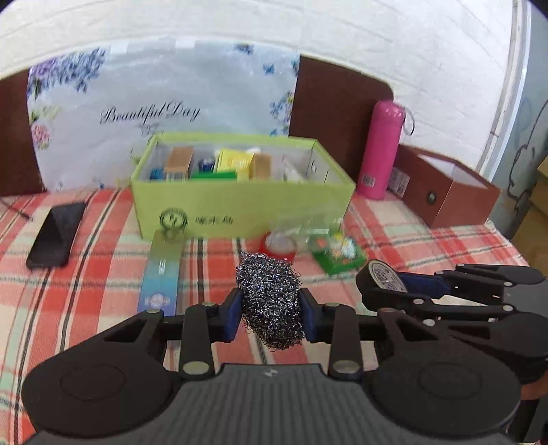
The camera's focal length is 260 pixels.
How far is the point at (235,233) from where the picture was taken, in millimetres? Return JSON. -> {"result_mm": 328}
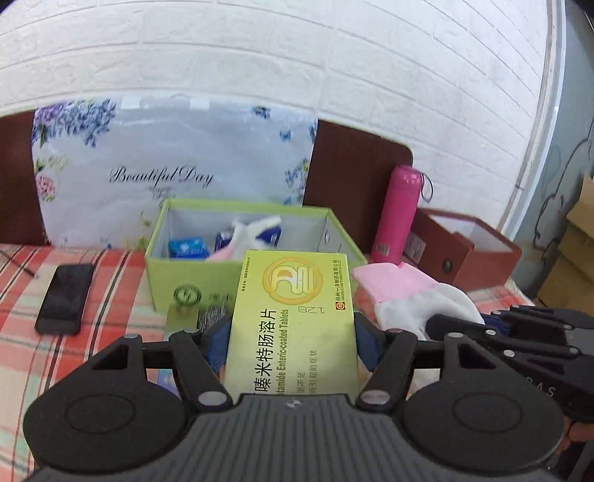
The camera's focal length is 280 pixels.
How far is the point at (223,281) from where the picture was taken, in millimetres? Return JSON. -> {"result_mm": 314}
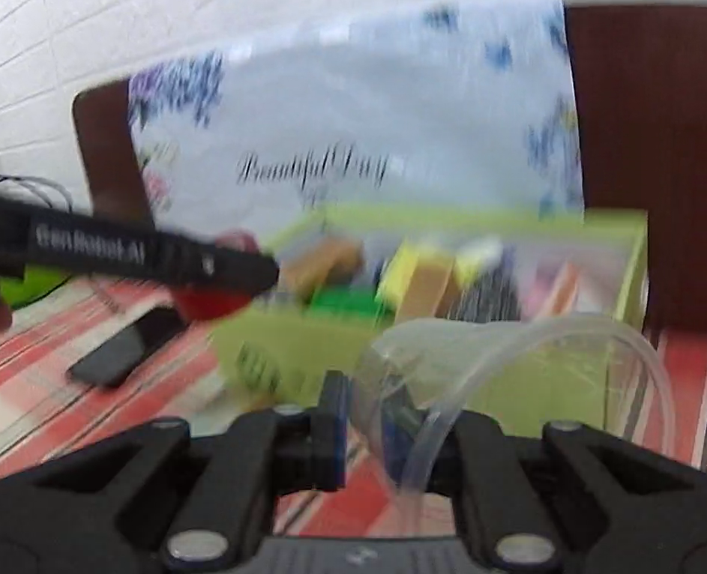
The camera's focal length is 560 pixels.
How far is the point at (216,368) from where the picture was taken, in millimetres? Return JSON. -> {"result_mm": 448}
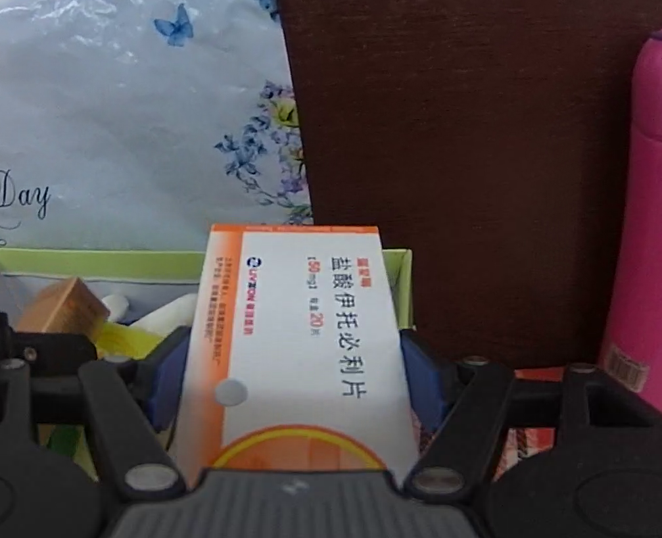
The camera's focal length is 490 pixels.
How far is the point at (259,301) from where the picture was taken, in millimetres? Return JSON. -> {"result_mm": 143}
